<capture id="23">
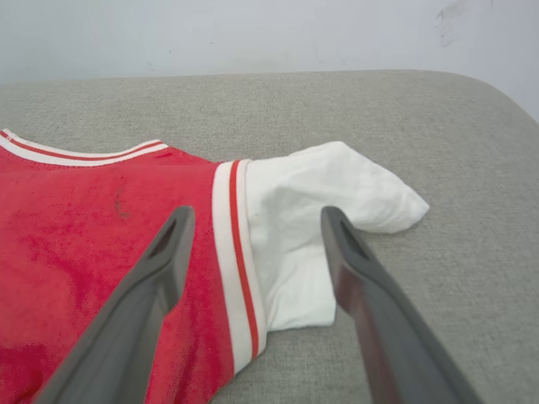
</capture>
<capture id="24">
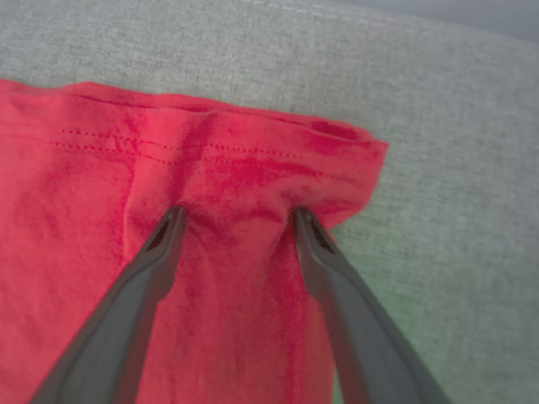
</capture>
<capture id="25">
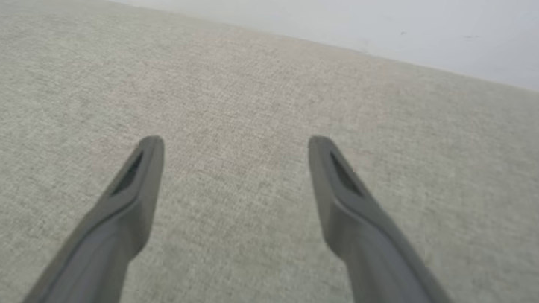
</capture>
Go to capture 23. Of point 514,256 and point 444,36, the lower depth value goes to point 514,256.
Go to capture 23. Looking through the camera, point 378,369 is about 6.8cm away.
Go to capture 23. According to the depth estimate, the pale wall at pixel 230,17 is 46.9cm from the camera.
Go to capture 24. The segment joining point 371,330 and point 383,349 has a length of 0.4cm.
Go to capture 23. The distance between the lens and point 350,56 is 52.3cm.
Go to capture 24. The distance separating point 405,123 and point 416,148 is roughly 1.1cm.
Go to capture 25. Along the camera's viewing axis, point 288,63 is 26.0cm out.
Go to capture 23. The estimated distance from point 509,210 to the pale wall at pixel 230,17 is 43.5cm.
